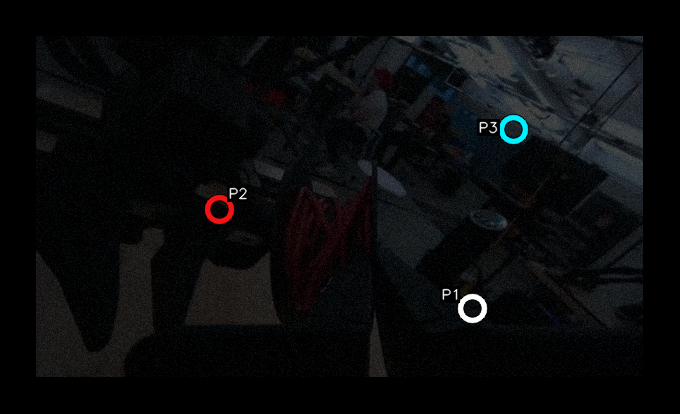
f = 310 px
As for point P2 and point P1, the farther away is point P1.
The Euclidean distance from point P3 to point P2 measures 582cm.
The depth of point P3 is 506cm.
